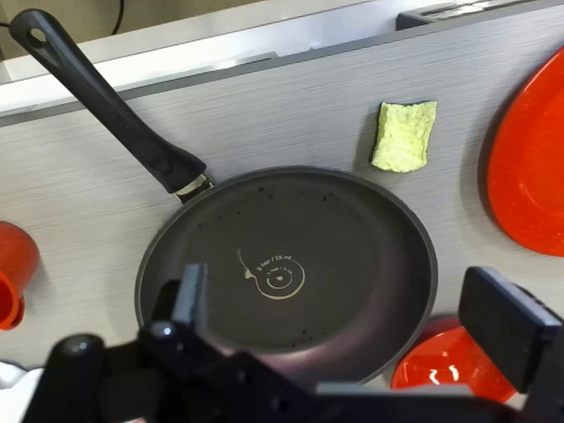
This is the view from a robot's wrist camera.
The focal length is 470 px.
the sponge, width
5.1 cm
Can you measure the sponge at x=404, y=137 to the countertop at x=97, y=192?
30.9 cm
